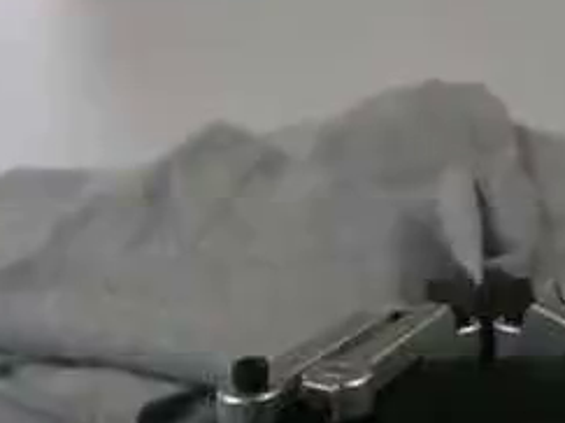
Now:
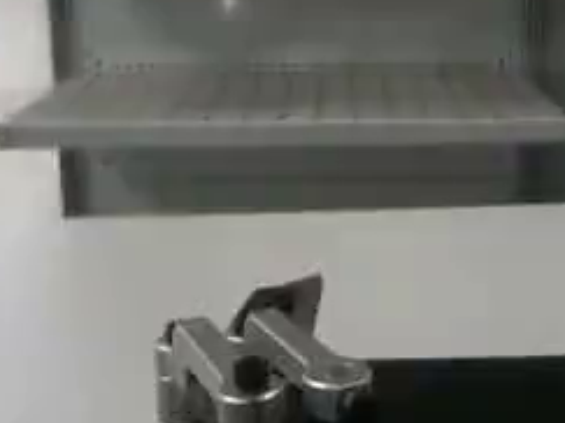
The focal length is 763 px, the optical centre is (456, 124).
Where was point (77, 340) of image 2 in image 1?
[132, 50]
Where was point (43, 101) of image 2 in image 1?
out of view
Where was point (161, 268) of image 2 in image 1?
out of view
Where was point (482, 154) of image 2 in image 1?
out of view
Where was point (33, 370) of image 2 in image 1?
[89, 73]
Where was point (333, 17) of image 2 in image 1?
out of view
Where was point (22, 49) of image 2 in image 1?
out of view
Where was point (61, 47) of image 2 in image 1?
out of view
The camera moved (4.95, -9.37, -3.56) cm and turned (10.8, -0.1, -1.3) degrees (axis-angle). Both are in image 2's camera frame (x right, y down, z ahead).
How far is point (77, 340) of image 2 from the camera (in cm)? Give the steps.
In image 1: (132, 50)
Lens distortion: small
With the camera's turn undone = (132, 50) rotated by (-10.8, 0.1, 1.3) degrees = (134, 187)
Disparity in y = 187 - 340 = -153 px
Pixels from centre = 187 - 124 = 63 px
Depth = (focal length · move down - pixels from centre · move ahead) / disparity = (763 · (-9.37) - 63 · (-3.56)) / (-153) = (-7149.31 - (-224.28)) / (-153) = -6925.03 / (-153) = 45.3 cm
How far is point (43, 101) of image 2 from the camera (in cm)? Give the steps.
In image 1: out of view, so can't triangulate
Depth ≈ 122.5 cm
